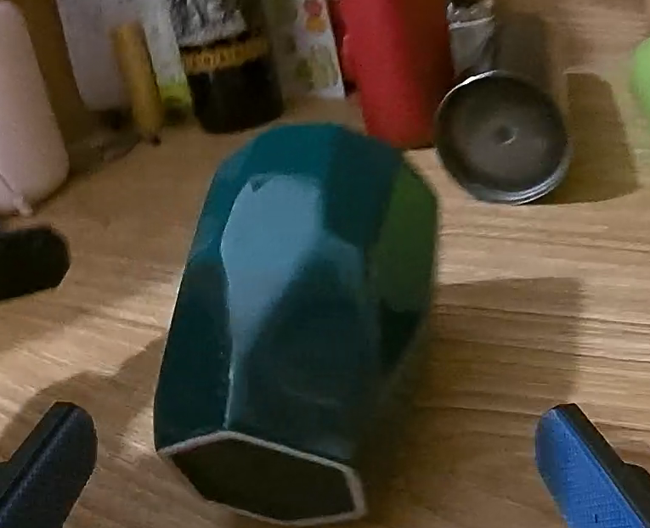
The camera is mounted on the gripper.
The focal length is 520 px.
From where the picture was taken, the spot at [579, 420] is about 9.7 cm away.
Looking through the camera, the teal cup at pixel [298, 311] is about 10.5 cm away.
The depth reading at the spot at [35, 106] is 32.5 cm.
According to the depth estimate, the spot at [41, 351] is 19.9 cm from the camera.
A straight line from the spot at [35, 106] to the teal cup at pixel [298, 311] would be 32.4 cm long.
